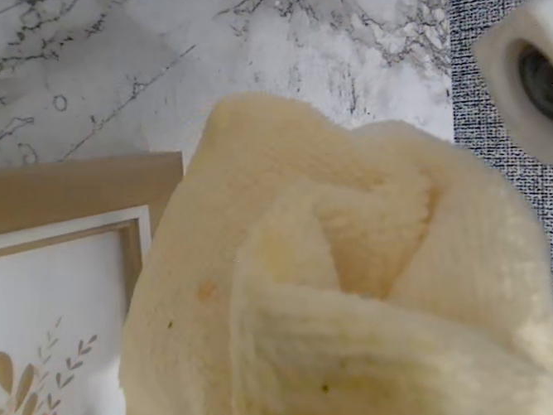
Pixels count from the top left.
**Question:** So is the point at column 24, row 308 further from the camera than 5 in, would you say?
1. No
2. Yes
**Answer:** 2. Yes

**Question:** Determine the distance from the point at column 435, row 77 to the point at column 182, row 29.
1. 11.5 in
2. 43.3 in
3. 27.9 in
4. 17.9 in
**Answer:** 1. 11.5 in

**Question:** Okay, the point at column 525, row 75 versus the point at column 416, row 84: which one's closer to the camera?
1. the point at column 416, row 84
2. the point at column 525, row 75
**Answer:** 2. the point at column 525, row 75

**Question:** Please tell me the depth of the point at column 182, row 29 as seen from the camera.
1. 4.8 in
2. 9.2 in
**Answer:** 2. 9.2 in

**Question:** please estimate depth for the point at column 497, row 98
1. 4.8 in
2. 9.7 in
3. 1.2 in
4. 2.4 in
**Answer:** 1. 4.8 in

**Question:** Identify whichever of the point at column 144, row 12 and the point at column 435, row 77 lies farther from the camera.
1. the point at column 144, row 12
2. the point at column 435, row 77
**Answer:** 2. the point at column 435, row 77

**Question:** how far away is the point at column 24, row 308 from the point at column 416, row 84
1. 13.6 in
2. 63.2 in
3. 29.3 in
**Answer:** 1. 13.6 in

